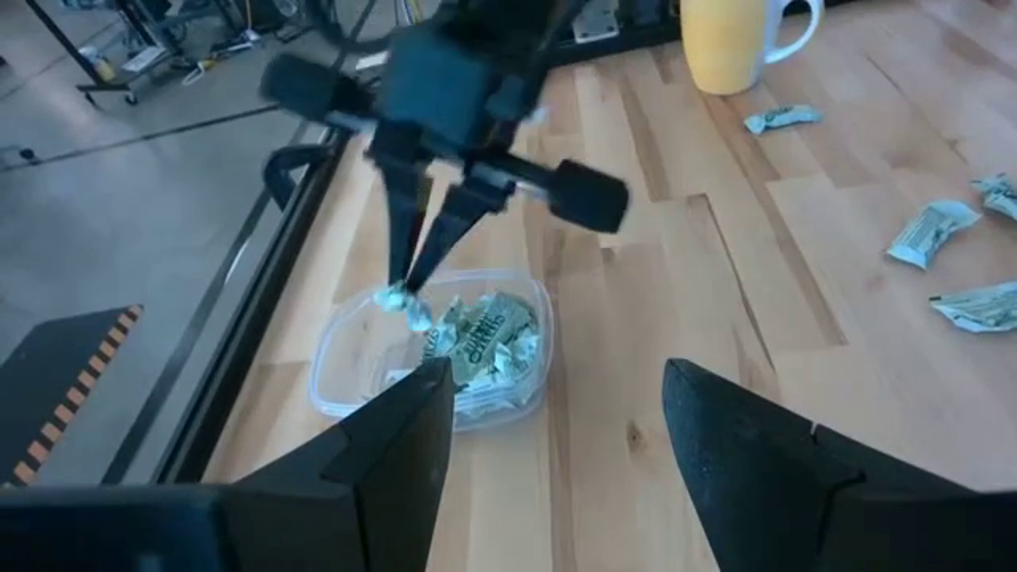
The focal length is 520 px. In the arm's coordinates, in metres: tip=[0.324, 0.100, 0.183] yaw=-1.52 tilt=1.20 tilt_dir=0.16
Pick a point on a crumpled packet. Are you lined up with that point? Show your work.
Crumpled packet: pixel (398, 302)
Where the gripper would land if it went straight down: below the picture
Error right in the picture ≈ -0.096 m
Error up in the picture ≈ 0.131 m
Picture right, in the arm's axes = (cos(yaw), sin(yaw)) = (cos(-1.52), sin(-1.52)) = (0.051, -0.999)
Picture up, in the arm's axes = (-sin(yaw), cos(yaw)) = (0.999, 0.051)
Move = error right · picture right + error up · picture up = -0.096 · (0.051, -0.999) + 0.131 · (0.999, 0.051) = (0.126, 0.103) m
Goal = tip + move = (0.324, 0.100) + (0.126, 0.103) = (0.450, 0.203) m
Distance to move = √(0.126² + 0.103²) = 0.163 m
Lined up (within 0.02 m)? 0.163 ≥ 0.02, so no
